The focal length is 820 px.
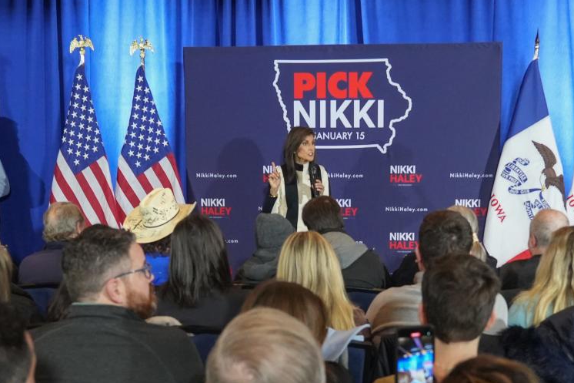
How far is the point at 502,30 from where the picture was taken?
7.13 m

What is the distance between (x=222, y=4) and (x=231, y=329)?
616 cm

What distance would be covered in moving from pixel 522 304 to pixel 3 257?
194 centimetres

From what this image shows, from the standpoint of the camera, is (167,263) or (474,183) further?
(474,183)

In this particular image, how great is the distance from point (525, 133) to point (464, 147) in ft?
1.67

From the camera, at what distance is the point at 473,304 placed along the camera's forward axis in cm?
223

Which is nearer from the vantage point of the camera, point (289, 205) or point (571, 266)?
point (571, 266)

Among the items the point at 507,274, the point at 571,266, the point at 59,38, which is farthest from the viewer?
the point at 59,38

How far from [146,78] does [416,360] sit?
5724 mm

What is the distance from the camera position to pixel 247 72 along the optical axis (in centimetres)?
667

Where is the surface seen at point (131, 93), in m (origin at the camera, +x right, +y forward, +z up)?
(-1.45, 7.62, 0.91)

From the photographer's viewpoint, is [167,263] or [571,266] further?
[167,263]

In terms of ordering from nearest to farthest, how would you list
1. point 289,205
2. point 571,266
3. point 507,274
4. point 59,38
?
1. point 571,266
2. point 507,274
3. point 289,205
4. point 59,38

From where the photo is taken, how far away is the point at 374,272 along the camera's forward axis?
4.32 meters

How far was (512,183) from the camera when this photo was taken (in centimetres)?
649

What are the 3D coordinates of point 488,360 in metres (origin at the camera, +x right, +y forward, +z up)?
(0.36, 1.49, -0.30)

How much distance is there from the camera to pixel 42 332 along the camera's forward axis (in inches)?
89.2

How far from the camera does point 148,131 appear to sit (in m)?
6.91

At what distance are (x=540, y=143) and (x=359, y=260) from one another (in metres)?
2.86

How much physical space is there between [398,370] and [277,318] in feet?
2.35

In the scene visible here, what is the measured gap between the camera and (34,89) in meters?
7.48

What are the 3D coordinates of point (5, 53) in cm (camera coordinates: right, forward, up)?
(-259, 753, 127)

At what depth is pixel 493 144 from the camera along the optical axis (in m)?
6.54
